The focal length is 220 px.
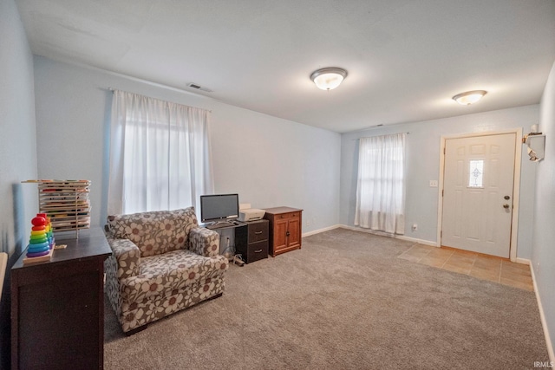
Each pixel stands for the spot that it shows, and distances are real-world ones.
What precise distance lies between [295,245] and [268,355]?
2.47 meters

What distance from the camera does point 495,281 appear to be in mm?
2930

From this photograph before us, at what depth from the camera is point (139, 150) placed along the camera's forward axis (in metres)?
2.76

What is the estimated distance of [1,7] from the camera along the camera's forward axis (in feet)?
4.16

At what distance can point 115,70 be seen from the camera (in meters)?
2.54

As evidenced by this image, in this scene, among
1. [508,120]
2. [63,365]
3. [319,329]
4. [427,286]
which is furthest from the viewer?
[508,120]

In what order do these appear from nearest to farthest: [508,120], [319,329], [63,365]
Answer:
[63,365], [319,329], [508,120]

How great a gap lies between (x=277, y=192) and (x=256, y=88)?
2.09 m

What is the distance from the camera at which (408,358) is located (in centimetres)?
167

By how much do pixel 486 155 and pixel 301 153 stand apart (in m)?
3.25

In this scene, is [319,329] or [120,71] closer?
[319,329]

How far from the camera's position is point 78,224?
1651mm

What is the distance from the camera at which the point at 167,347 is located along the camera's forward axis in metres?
1.74

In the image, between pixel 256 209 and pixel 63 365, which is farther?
pixel 256 209

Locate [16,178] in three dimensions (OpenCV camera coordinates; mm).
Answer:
(-1744, -46, 1500)

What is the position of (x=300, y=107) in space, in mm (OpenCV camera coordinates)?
(380, -1289, 3715)

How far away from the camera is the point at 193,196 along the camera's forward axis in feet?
10.6

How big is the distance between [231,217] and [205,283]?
1250 millimetres

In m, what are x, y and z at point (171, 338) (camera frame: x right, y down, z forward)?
(-0.87, 1.25, 1.83)

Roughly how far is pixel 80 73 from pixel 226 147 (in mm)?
1888

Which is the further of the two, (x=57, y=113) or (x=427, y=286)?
(x=427, y=286)

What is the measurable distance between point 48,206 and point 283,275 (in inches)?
96.5

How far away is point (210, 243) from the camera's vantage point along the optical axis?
247 cm
